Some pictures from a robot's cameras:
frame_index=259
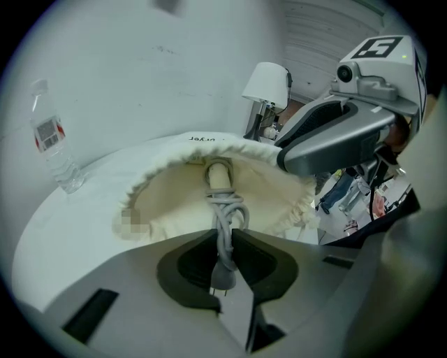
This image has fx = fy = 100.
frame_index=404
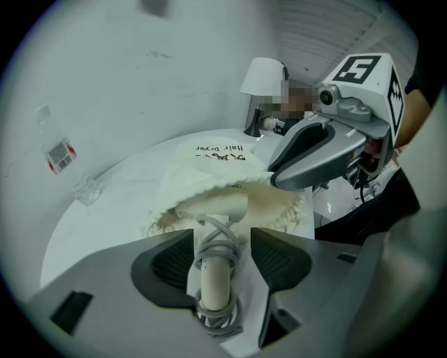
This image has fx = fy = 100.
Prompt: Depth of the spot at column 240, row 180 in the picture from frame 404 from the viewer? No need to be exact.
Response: approx. 104 millimeters

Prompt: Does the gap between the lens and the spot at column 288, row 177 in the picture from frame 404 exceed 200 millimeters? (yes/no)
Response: no

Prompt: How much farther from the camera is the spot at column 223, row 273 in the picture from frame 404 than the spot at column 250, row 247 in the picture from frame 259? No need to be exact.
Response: 29 millimeters

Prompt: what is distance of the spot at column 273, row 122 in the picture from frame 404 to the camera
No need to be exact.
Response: approx. 970 millimeters

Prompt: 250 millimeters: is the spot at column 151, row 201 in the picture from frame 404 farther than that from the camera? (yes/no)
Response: no

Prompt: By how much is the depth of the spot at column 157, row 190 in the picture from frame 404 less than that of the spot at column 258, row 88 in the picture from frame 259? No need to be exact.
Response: 124 millimeters

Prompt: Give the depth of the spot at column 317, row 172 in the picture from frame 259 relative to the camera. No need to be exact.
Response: approx. 61 millimeters

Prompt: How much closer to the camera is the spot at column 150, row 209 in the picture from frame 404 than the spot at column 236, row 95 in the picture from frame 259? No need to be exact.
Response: 439 millimeters

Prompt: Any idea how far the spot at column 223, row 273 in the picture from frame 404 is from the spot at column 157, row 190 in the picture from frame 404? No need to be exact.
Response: approx. 197 millimeters

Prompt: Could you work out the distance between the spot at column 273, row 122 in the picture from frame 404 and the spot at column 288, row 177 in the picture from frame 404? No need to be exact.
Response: approx. 1152 millimeters

